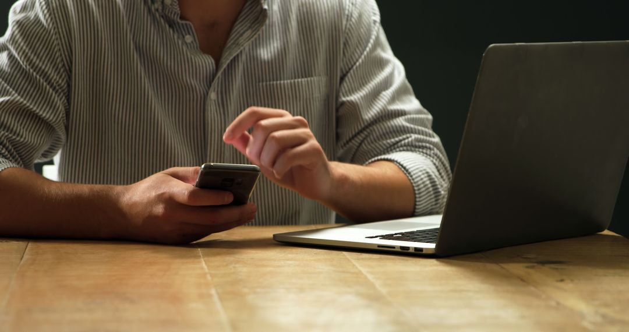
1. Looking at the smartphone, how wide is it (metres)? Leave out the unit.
0.08
